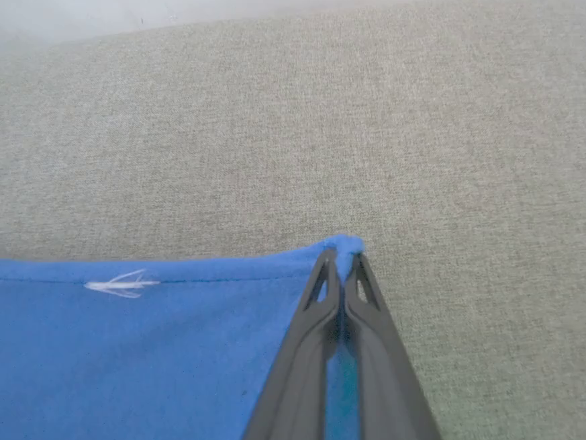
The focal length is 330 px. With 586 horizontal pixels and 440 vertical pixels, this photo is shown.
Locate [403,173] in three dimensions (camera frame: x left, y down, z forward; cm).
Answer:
(-5.5, -2.3, 15.9)

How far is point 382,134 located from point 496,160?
0.059 meters

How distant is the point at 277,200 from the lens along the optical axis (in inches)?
6.40

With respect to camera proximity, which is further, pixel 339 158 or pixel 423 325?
pixel 339 158

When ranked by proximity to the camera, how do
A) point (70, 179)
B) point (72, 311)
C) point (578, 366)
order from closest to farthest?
point (578, 366)
point (72, 311)
point (70, 179)

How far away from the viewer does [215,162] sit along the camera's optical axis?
18.0 centimetres

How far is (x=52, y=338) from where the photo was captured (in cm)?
15.2

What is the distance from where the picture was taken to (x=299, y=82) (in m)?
0.201

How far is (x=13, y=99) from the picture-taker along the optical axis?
0.239 meters

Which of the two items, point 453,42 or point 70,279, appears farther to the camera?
point 453,42

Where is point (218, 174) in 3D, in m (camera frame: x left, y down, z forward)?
(0.036, -0.022, 0.175)

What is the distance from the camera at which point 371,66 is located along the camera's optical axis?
20.0 centimetres

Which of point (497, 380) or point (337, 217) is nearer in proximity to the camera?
point (497, 380)

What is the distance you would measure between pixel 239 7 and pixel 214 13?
1.02 inches

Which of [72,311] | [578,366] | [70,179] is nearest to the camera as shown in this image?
[578,366]

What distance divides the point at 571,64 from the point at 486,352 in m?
0.188

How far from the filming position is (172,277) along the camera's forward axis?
0.153m

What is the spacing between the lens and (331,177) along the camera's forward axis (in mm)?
164

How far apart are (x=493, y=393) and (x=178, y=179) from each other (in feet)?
0.565

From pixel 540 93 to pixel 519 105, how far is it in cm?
1.7

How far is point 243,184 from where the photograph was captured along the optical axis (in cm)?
17.0

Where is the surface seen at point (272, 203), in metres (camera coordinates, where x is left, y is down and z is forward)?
(0.009, -0.008, 0.162)

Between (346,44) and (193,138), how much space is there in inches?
4.46
